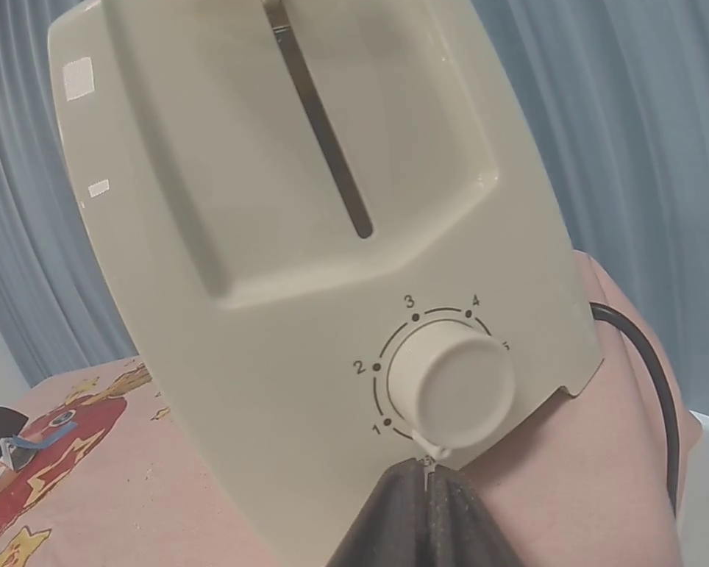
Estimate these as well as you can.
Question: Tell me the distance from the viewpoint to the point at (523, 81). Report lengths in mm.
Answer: Approximately 588mm.

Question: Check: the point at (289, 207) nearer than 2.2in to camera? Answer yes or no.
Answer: No.

